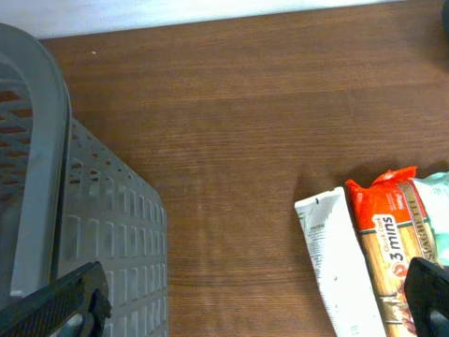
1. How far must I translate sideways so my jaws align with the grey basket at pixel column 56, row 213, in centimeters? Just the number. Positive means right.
-9.9
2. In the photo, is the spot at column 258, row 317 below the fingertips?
yes
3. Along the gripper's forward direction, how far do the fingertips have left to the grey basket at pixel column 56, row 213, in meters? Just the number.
0.052
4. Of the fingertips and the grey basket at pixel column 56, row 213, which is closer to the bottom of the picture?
the fingertips
